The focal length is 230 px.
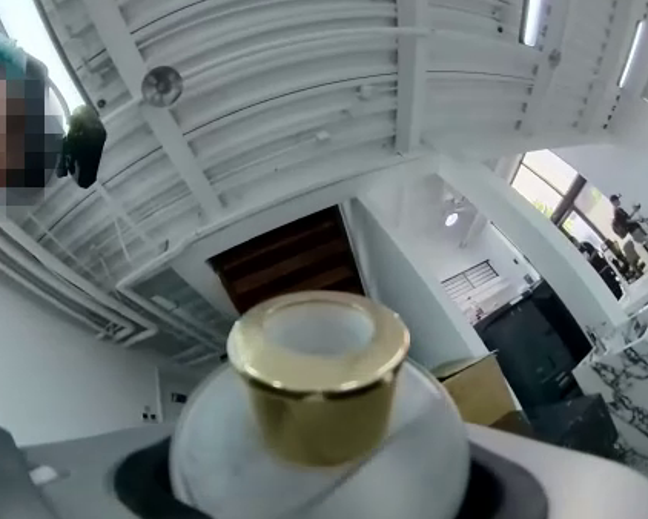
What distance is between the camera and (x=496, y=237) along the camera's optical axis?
251.18 inches

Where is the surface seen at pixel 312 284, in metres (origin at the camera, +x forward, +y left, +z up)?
(2.327, 0.117, -0.254)

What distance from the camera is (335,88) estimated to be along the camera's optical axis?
1.543 metres

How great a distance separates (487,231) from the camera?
21.848 feet

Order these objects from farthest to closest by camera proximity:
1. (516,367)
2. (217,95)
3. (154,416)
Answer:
(154,416), (217,95), (516,367)

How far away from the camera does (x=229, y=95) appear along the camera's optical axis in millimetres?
1337

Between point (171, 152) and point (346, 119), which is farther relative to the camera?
point (346, 119)

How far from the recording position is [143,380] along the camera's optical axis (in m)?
1.906

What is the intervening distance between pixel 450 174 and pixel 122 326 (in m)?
3.390

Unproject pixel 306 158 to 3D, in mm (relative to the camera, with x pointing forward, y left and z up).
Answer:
(1882, 143, 834)

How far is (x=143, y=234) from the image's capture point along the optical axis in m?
1.530

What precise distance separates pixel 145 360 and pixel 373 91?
11.376 ft

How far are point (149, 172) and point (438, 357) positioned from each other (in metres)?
2.482

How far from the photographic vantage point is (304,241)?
2204 millimetres

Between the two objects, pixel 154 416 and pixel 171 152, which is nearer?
pixel 171 152

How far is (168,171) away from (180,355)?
94.80 inches

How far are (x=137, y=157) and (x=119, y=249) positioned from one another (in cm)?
83.4

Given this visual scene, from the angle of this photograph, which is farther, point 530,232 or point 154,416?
point 154,416

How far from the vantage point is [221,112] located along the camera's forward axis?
1.388 meters

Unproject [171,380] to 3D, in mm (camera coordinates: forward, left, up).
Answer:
(2328, 1937, -1445)

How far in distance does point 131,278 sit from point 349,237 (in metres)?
1.957

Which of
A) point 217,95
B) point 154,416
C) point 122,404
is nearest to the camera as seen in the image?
point 217,95

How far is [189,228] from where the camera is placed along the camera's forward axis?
1727mm
